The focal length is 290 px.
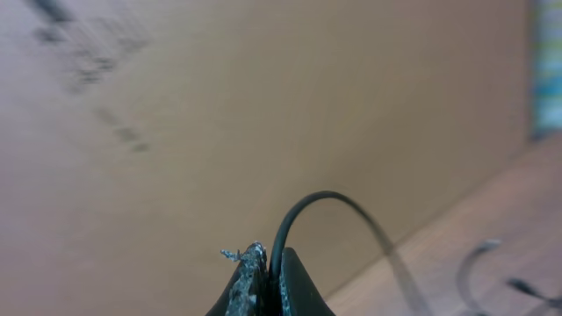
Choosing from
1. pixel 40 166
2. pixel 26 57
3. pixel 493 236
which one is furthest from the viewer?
pixel 493 236

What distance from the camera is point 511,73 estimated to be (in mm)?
522

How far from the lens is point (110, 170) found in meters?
0.380

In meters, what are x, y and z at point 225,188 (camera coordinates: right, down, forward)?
(-0.083, 0.049, 0.444)

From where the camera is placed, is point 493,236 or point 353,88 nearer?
point 353,88

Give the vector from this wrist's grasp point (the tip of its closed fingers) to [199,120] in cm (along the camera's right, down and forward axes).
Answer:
(-10.7, -8.4, 29.4)

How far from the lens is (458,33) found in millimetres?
452

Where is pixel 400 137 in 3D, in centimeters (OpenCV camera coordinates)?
(21.8, -3.4, 50.8)

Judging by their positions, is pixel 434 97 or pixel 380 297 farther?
pixel 380 297

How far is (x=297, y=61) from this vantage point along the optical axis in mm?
394

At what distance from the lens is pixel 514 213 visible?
549mm

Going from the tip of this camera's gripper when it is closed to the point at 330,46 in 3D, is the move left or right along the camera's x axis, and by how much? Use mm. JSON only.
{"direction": "right", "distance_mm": 73}

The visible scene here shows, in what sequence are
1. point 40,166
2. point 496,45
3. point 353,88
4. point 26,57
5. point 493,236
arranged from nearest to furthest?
point 26,57 → point 40,166 → point 353,88 → point 496,45 → point 493,236

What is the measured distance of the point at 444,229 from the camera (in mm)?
600

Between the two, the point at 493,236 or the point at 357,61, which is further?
the point at 493,236

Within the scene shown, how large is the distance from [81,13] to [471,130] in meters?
0.650

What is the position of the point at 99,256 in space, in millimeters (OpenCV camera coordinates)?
(-271, 152, 428)

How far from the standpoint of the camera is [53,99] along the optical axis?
0.329 m

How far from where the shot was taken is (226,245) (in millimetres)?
492

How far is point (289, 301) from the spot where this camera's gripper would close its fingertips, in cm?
3.4

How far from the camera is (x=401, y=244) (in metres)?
0.630

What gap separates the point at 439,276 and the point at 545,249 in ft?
0.574

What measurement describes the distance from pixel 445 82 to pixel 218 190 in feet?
1.384

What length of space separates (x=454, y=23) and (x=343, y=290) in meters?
0.557

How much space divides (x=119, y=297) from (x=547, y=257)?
721 mm

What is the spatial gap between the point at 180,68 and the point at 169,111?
5.6 centimetres

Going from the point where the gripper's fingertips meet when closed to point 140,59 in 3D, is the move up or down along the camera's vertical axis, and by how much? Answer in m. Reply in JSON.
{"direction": "up", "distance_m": 0.151}
